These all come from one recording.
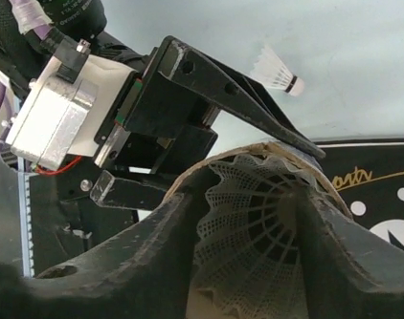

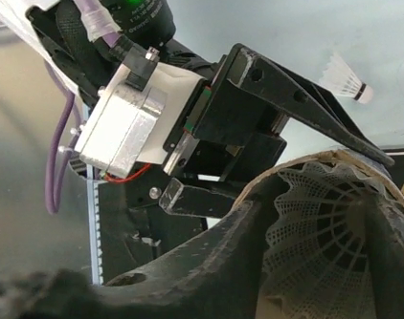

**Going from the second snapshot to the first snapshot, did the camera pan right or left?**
Right.

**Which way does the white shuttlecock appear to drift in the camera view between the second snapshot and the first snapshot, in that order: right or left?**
Left.

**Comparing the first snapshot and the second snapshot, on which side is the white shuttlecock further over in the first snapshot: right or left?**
Left.

